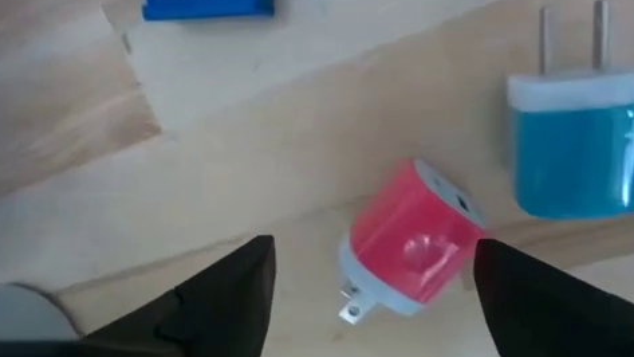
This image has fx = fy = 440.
[request] If the photo were a map with north at the top, would the blue plug block seen at column 577, row 138 be north of the pink plug block seen at column 413, row 248?
[reply] yes
[request] If every pixel's x is replaced by image width minus x, does the blue plug block seen at column 577, row 138 then sit to the right or left of the pink plug block seen at column 413, row 248?
[reply] left
[request] Fill the blank with left or right so the sentence is correct for the camera view: 'The gripper is not to the ___ of the blue plug block seen at column 577, row 138.'
[reply] right
